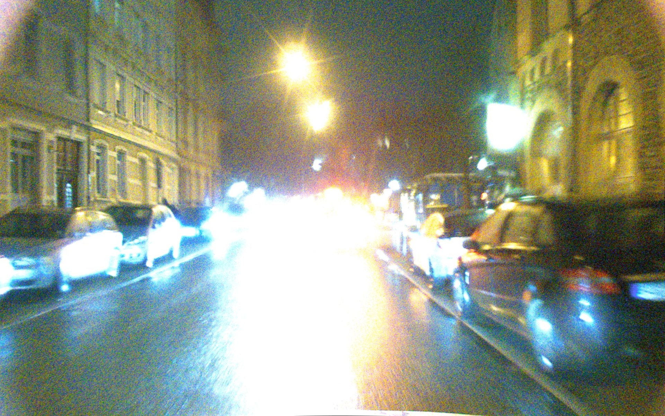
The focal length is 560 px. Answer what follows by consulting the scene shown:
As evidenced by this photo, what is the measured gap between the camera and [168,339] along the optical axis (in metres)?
6.64

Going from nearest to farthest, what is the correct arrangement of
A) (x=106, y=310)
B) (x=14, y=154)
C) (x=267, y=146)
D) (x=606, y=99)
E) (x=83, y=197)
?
(x=106, y=310) → (x=606, y=99) → (x=14, y=154) → (x=83, y=197) → (x=267, y=146)

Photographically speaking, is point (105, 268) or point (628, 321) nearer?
point (628, 321)

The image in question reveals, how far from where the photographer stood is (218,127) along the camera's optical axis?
4807 centimetres

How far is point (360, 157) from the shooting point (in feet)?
205

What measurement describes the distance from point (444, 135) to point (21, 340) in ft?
93.5

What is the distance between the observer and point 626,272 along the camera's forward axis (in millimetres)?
4576

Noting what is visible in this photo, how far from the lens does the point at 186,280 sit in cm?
1152

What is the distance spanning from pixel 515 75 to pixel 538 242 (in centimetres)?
1435

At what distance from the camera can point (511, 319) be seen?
645 cm

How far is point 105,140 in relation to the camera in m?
23.4

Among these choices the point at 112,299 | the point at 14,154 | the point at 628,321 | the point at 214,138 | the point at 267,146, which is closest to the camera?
the point at 628,321

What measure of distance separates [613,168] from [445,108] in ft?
61.8

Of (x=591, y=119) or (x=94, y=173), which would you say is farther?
(x=94, y=173)

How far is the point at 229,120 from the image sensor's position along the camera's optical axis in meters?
49.1

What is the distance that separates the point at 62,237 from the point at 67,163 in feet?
37.0

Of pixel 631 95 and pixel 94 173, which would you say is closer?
pixel 631 95

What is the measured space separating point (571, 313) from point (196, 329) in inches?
172

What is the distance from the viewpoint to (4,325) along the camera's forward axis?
7467 millimetres

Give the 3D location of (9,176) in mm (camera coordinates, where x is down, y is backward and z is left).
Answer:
(-776, -16102, 9460)

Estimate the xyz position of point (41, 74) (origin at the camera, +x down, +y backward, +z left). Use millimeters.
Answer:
(-3978, -17986, 9542)

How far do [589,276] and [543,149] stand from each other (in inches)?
464

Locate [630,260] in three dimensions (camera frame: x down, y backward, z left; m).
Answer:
(0.44, -4.59, -2.40)
